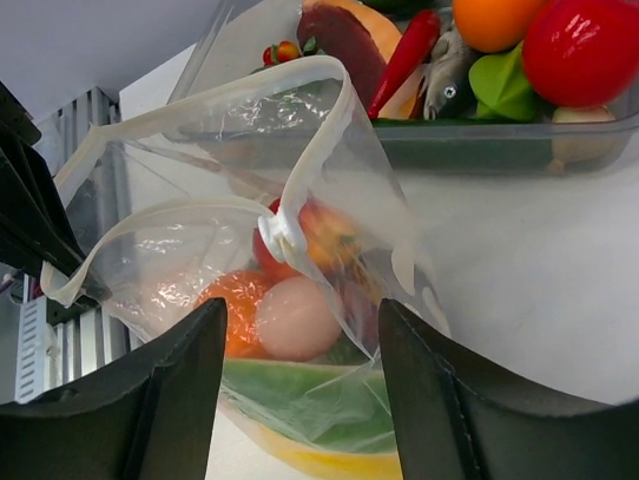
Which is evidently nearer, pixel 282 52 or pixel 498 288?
pixel 498 288

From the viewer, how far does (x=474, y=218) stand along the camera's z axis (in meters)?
0.382

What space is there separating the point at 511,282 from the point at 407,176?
134 mm

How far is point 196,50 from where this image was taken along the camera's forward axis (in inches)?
19.80

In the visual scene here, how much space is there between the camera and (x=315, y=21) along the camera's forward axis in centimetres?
53.8

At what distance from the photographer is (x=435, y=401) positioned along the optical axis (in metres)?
0.086

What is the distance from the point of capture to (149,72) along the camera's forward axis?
69.4 cm

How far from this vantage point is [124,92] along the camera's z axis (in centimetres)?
69.3

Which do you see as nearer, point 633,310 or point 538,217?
point 633,310

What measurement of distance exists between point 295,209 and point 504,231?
27.5cm

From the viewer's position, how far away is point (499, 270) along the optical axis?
354mm

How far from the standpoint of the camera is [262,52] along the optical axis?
579 mm

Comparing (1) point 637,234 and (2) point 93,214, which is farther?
(1) point 637,234

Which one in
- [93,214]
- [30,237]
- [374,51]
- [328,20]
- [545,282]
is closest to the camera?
[30,237]

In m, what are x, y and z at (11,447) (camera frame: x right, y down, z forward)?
(-0.031, 0.021, 0.045)

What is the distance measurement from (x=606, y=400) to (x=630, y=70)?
20.9 centimetres

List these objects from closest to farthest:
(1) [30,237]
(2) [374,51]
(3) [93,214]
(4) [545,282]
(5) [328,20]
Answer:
(1) [30,237] < (3) [93,214] < (4) [545,282] < (2) [374,51] < (5) [328,20]

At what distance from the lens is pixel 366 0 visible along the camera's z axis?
1.703ft

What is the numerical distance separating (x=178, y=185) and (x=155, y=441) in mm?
187

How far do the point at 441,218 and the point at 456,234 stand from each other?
20mm

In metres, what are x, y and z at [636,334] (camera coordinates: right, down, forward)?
(0.205, 0.061, 0.301)

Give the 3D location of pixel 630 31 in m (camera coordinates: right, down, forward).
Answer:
(0.191, -0.128, 0.288)

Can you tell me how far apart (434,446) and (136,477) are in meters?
0.053
